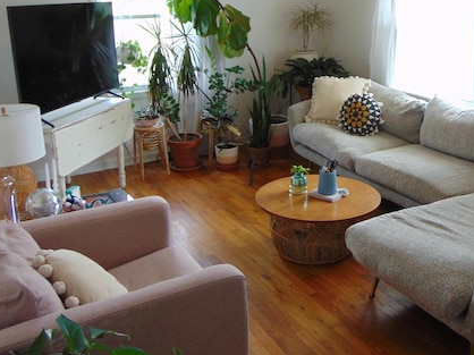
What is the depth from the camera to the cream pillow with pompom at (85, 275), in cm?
181.2
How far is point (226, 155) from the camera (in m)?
4.883
